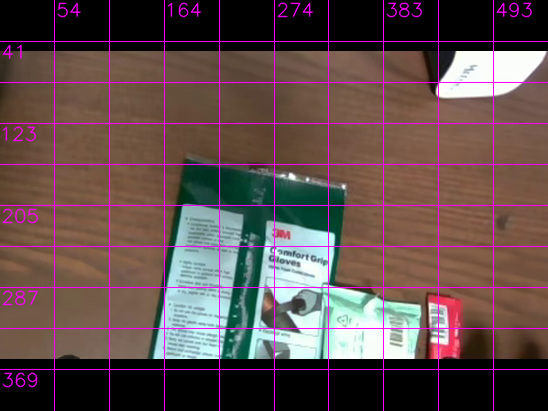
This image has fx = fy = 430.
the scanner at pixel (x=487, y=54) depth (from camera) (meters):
0.378
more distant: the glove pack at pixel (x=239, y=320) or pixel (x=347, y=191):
pixel (x=347, y=191)
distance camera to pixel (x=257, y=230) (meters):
0.344
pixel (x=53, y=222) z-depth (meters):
0.328
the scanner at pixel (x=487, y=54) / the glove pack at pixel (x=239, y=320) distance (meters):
0.306
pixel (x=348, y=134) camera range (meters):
0.396
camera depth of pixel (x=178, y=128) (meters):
0.369
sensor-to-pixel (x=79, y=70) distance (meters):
0.370
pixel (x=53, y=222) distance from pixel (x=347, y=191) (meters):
0.246
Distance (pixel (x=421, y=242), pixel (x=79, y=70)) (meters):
0.336
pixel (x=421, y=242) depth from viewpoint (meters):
0.377
